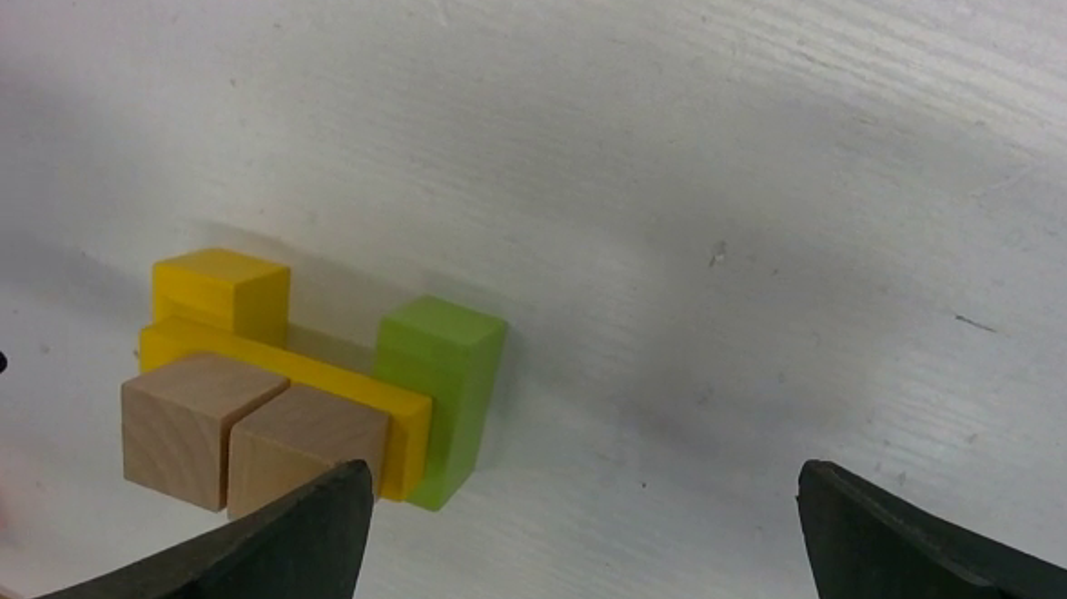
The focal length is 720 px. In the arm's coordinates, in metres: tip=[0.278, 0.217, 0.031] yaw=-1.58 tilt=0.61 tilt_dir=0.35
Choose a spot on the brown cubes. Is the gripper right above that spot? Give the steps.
Brown cubes: pixel (189, 432)
Where the gripper would land: (629, 393)
Error right in the picture ~ -0.084 m
Error up in the picture ~ 0.004 m
Picture right, in the arm's axes = (cos(yaw), sin(yaw)) = (cos(-1.58), sin(-1.58)) = (-0.009, -1.000)
Picture up, in the arm's axes = (-sin(yaw), cos(yaw)) = (1.000, -0.009)
Move = error right * picture right + error up * picture up = -0.084 * (-0.009, -1.000) + 0.004 * (1.000, -0.009) = (0.005, 0.084) m
Target = tip + move = (0.278, 0.217) + (0.005, 0.084) = (0.283, 0.301) m
Distance to move = sqrt(0.005**2 + 0.084**2) = 0.084 m
Lined up (within 0.02 m)? 0.084 >= 0.02, so no
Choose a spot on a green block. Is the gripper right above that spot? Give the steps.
Green block: pixel (447, 392)
Where the gripper would land: (629, 393)
Error right in the picture ~ -0.041 m
Error up in the picture ~ 0.005 m
Picture right, in the arm's axes = (cos(yaw), sin(yaw)) = (cos(-1.58), sin(-1.58)) = (-0.009, -1.000)
Picture up, in the arm's axes = (-sin(yaw), cos(yaw)) = (1.000, -0.009)
Move = error right * picture right + error up * picture up = -0.041 * (-0.009, -1.000) + 0.005 * (1.000, -0.009) = (0.005, 0.041) m
Target = tip + move = (0.278, 0.217) + (0.005, 0.041) = (0.283, 0.258) m
Distance to move = sqrt(0.005**2 + 0.041**2) = 0.041 m
Lined up (within 0.02 m)? 0.041 >= 0.02, so no
